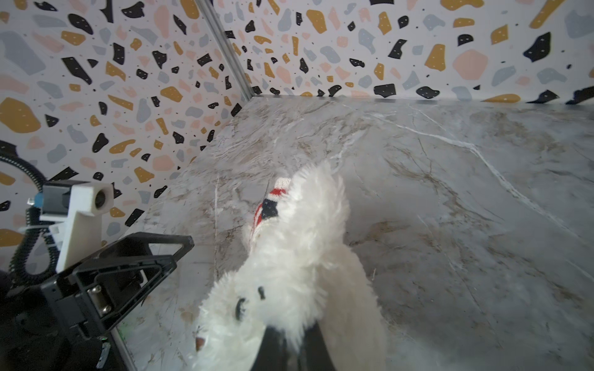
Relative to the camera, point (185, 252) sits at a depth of 27.9 cm.
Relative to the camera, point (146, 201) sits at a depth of 66.4 cm.
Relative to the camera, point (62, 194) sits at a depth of 20.9 cm.
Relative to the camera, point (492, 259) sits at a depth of 27.4 cm.
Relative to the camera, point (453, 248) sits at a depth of 29.6 cm.
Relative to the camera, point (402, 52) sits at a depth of 47.7 cm.
